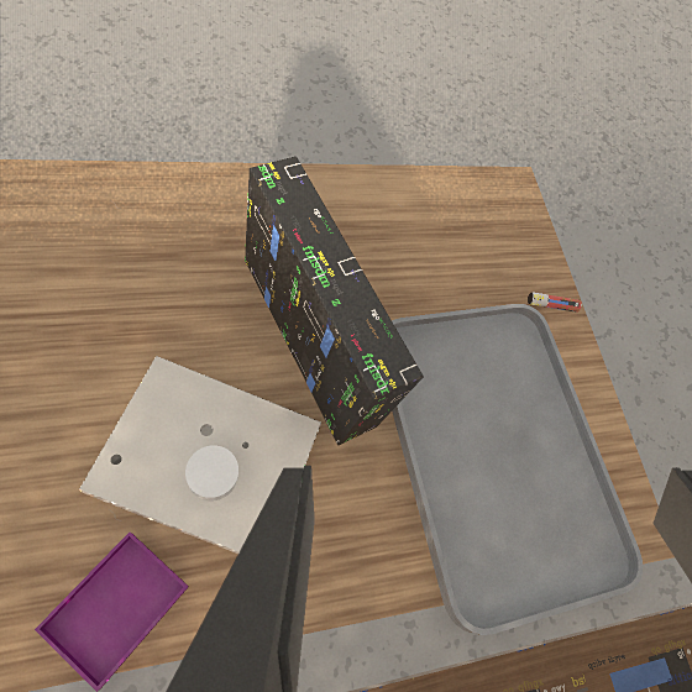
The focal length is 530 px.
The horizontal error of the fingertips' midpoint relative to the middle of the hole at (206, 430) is 0.103 meters.
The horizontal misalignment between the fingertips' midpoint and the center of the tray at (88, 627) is 0.117 meters.
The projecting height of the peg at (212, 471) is 0.014 meters.
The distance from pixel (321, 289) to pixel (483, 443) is 0.177 meters.
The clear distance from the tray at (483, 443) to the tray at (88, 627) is 0.151 meters.
